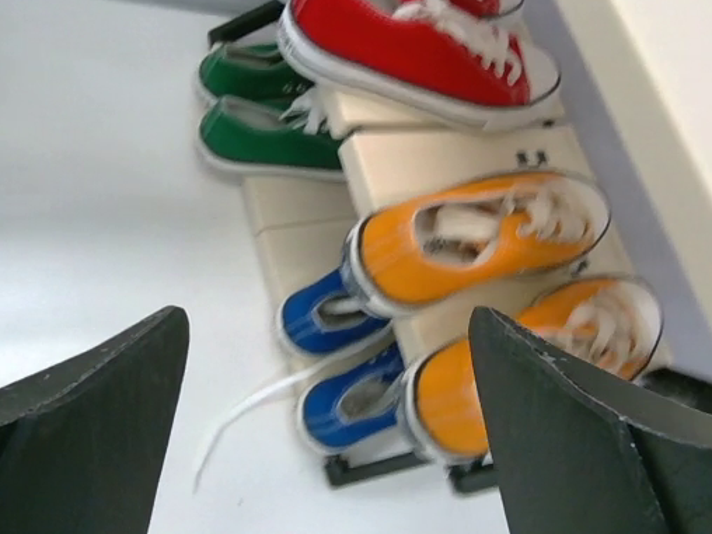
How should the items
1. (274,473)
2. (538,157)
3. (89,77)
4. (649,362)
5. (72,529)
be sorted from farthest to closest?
(89,77)
(274,473)
(538,157)
(649,362)
(72,529)

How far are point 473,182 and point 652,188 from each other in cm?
17.5

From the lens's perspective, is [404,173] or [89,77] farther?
[89,77]

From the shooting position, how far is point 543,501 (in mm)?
98

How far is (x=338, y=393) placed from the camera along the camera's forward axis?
471 mm

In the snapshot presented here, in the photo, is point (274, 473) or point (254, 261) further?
point (254, 261)

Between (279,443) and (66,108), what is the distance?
0.397m

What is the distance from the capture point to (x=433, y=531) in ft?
1.888

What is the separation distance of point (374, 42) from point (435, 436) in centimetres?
25.3

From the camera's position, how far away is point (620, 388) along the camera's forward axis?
90 mm

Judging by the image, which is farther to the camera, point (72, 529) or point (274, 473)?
point (274, 473)

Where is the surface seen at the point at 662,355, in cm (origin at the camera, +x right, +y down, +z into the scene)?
(23.2, 6.7, 42.2)

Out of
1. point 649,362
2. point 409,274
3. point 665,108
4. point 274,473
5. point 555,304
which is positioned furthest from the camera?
point 274,473

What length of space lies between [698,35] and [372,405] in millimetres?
358

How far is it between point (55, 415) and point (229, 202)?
52.6 centimetres

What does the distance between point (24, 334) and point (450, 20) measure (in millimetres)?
430

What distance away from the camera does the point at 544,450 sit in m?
0.098

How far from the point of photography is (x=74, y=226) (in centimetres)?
50.9

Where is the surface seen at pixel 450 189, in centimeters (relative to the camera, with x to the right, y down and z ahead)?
(6.1, -5.0, 35.4)

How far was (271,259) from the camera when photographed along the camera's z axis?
0.561 m

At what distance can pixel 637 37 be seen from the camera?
0.683 feet

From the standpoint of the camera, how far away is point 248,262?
0.576m

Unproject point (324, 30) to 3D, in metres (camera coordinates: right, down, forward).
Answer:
(-0.021, -0.157, 0.356)
